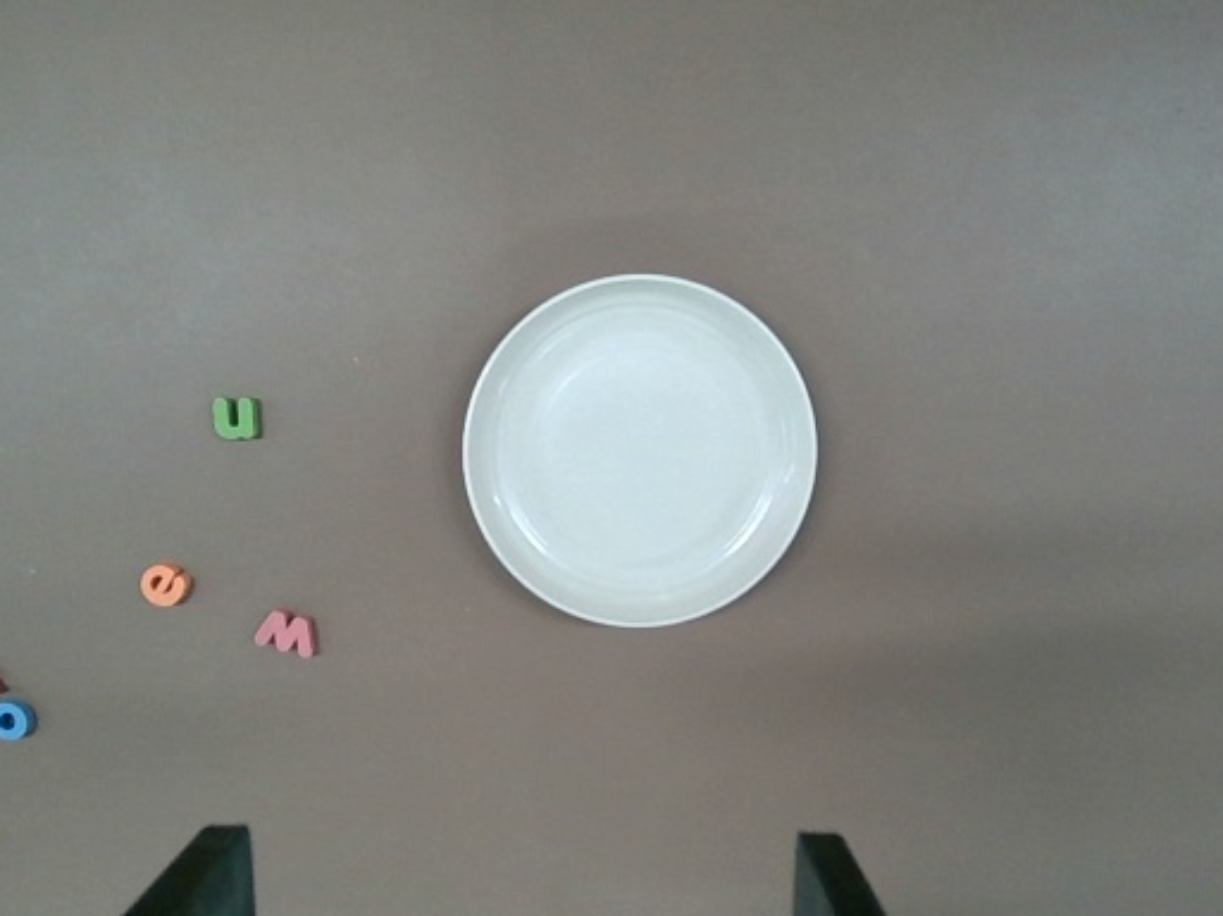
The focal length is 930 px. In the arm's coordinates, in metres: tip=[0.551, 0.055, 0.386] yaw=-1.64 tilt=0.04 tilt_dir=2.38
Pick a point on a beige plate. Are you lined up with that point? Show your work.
Beige plate: pixel (640, 452)
Going straight down, the gripper lands at: (583, 523)
Gap right in the picture ~ 0.033 m
Gap up in the picture ~ 0.041 m
Picture right, in the arm's axes = (cos(yaw), sin(yaw)) = (cos(-1.64), sin(-1.64)) = (-0.069, -0.998)
Picture up, in the arm's axes = (-sin(yaw), cos(yaw)) = (0.998, -0.069)
Move = gap right * picture right + gap up * picture up = 0.033 * (-0.069, -0.998) + 0.041 * (0.998, -0.069) = (0.039, -0.036) m
Goal = tip + move = (0.551, 0.055) + (0.039, -0.036) = (0.590, 0.019) m
Length of the move = sqrt(0.039**2 + (-0.036)**2) = 0.053 m
Lined up (within 0.02 m)? 0.053 >= 0.02, so no
